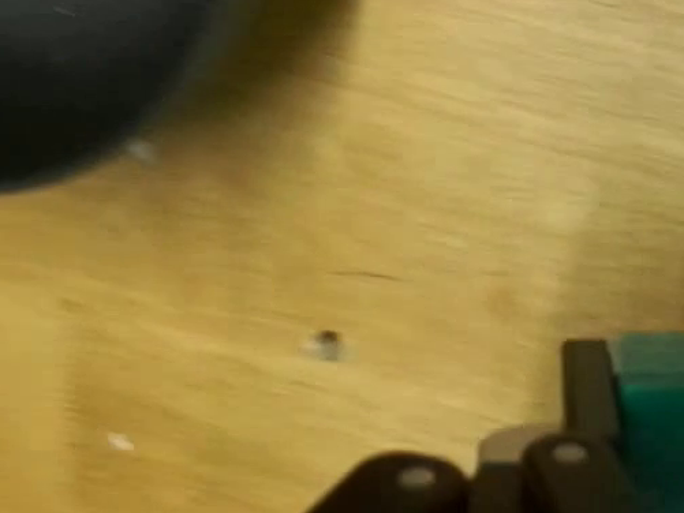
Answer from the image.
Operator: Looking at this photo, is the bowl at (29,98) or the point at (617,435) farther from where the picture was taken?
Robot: bowl at (29,98)
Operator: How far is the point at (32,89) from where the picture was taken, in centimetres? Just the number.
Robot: 28.4
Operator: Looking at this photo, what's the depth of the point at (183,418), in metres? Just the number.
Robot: 0.330
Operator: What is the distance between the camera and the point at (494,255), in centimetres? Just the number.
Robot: 27.2
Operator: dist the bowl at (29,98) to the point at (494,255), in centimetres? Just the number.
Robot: 12.6
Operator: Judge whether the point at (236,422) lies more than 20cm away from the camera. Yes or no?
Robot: yes
